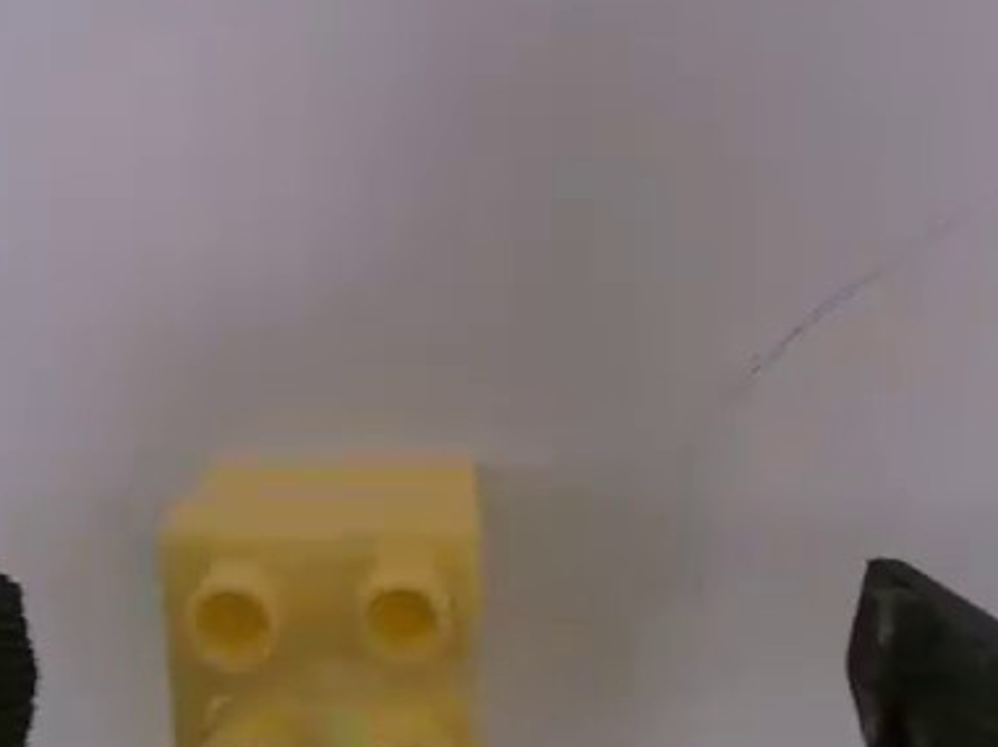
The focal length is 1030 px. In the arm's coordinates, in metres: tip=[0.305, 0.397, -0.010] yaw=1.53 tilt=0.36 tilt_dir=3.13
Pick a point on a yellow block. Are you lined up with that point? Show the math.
Yellow block: at (327, 646)
Where the gripper would land: (436, 627)
Gap right in the image ≈ -0.009 m
Gap up in the image ≈ 0.001 m
Image right, in the arm's axes = (cos(yaw), sin(yaw)) = (cos(1.53), sin(1.53)) = (0.041, 0.999)
Image up, in the arm's axes = (-sin(yaw), cos(yaw)) = (-0.999, 0.041)
Move = gap right × image right + gap up × image up = -0.009 × (0.041, 0.999) + 0.001 × (-0.999, 0.041) = (-0.001, -0.009) m
New position = tip + move = (0.305, 0.397) + (-0.001, -0.009) = (0.304, 0.388) m
Length of the move = √((-0.001)² + (-0.009)²) = 0.009 m
Lined up (within 0.02 m)? 0.009 < 0.02, so yes
